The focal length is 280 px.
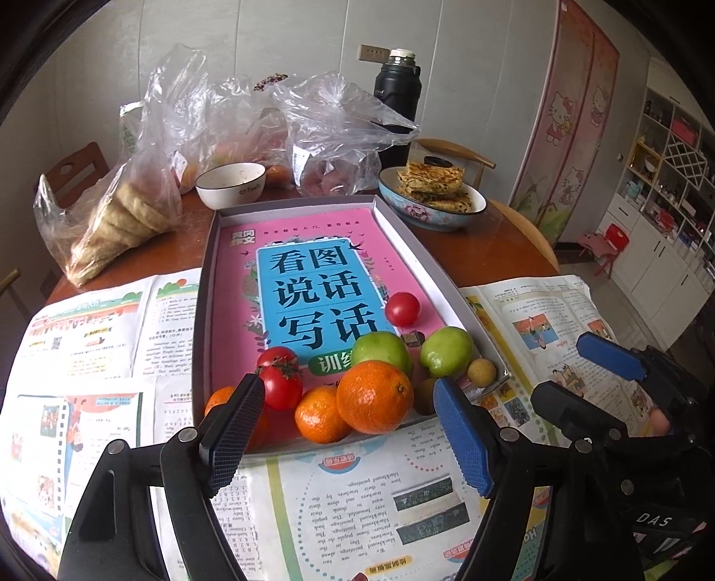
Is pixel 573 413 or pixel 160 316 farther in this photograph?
pixel 160 316

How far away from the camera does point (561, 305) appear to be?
317 mm

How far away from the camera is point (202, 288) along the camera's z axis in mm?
226

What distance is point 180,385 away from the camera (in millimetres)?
193

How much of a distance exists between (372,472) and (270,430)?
77 millimetres

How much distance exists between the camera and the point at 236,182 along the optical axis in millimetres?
417

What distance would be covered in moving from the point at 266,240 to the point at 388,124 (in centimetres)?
29.5

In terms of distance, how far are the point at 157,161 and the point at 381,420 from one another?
0.405 meters

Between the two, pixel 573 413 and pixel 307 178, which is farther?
pixel 307 178

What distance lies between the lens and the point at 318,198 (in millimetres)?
356

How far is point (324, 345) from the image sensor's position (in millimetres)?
229

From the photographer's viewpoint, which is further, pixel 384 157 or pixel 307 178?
pixel 384 157

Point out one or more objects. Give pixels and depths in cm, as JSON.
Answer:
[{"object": "shallow grey cardboard tray", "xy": [203, 313], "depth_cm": 21.5}]

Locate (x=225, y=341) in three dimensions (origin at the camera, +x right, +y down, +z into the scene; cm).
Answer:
(-10.9, 3.0, 21.8)

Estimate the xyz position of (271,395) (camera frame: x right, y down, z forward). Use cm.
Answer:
(-4.9, 5.5, 15.7)

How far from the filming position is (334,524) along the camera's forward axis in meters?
0.138

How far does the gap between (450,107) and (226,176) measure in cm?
111.6

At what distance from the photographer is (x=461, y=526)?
136mm
